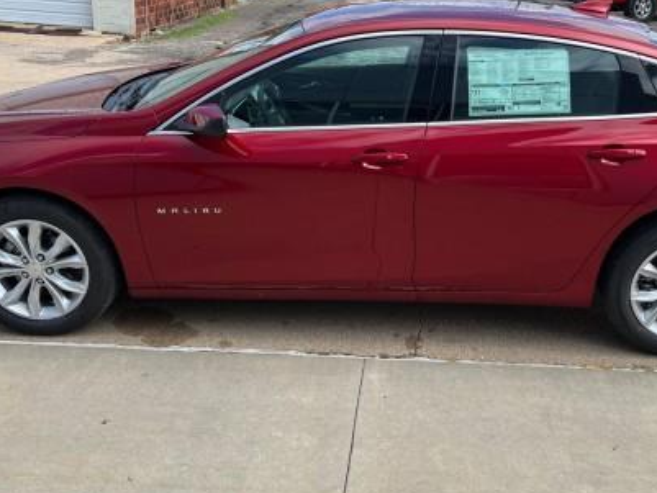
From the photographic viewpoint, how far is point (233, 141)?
3.72 meters

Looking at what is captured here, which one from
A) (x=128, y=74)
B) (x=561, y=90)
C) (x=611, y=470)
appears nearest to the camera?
(x=611, y=470)

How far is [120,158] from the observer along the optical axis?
379 cm

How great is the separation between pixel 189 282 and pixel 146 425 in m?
0.77

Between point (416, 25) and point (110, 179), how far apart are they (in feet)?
4.98

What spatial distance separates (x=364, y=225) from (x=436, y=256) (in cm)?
36

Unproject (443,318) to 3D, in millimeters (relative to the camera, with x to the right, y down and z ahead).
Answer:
(582, 365, 4303)

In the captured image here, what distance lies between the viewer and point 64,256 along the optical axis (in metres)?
4.01

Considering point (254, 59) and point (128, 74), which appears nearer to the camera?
point (254, 59)

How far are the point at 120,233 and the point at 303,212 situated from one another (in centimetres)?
84

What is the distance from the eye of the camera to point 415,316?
4319 mm

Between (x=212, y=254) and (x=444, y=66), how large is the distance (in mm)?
1342

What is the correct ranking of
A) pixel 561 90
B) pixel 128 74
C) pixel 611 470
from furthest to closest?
1. pixel 128 74
2. pixel 561 90
3. pixel 611 470

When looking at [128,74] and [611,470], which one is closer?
[611,470]

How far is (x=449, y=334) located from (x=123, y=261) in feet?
5.15

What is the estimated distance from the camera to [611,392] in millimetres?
3588

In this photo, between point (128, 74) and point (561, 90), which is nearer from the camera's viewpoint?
point (561, 90)

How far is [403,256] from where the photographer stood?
380cm

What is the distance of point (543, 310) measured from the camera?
14.4 ft

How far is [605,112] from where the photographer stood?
11.9 feet

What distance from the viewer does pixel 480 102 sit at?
3.69 metres

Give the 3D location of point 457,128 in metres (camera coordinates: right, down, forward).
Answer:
(0.56, -0.51, 3.65)

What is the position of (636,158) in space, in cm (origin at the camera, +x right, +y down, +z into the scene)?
(132, -38, 355)
